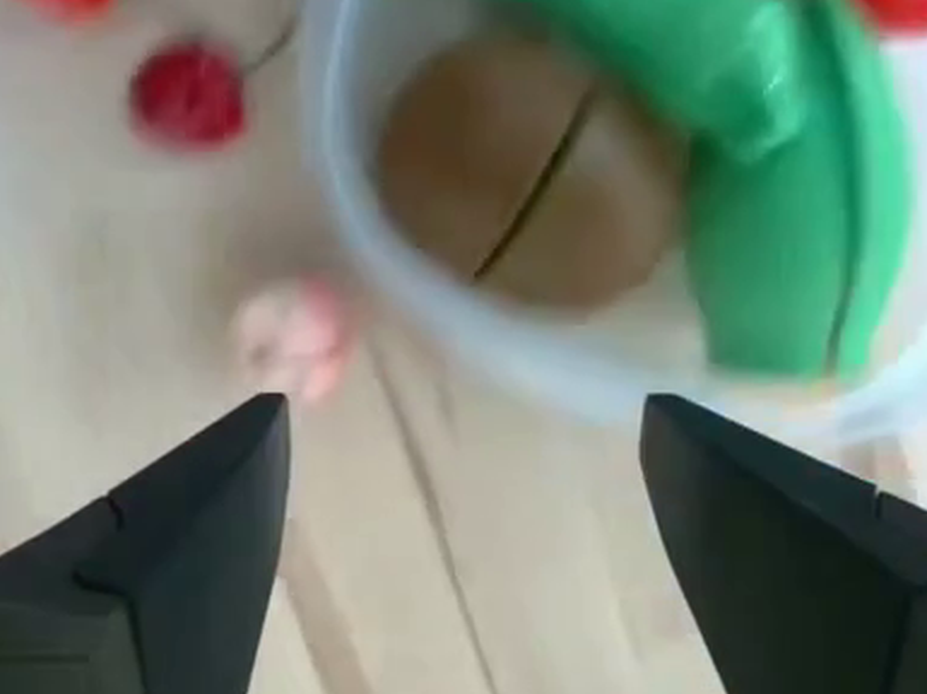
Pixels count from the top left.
**Can the hand, opened 5.7 centimeters, get around the small red cherry at x=189, y=83? True or false?**
true

